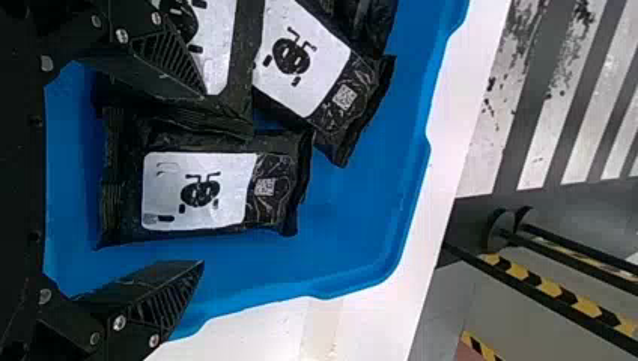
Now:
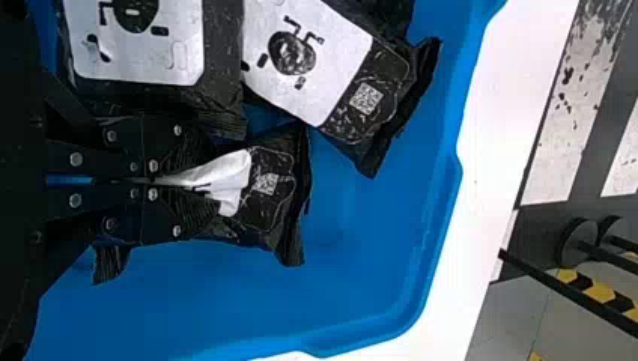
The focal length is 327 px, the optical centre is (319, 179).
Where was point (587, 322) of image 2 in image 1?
[507, 299]
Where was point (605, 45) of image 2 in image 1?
[519, 59]
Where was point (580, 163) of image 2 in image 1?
[501, 160]
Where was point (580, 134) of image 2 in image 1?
[500, 135]
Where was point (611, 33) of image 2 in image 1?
[523, 49]
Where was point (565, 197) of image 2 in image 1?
[489, 191]
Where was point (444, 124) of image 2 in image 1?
[417, 112]
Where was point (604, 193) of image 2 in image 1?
[519, 187]
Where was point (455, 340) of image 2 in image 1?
[412, 302]
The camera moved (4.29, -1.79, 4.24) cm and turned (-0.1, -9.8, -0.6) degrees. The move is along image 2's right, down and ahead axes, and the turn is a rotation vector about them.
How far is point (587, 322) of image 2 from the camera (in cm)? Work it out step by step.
Same point in image 1: (507, 299)
Lens distortion: small
Corrected for the turn = (507, 299) rotated by (0.1, 9.8, 0.6) degrees = (589, 316)
Shift in y = 316 - 322 = -6 px, too small to triangulate
Depth by eye: about 189.1 cm
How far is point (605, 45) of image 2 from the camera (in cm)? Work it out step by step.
Same point in image 1: (519, 59)
Lens distortion: small
Corrected for the turn = (519, 59) rotated by (0.1, 9.8, 0.6) degrees = (607, 45)
Shift in x = 607 - 605 = 2 px, too small to triangulate
Depth by eye: about 151.9 cm
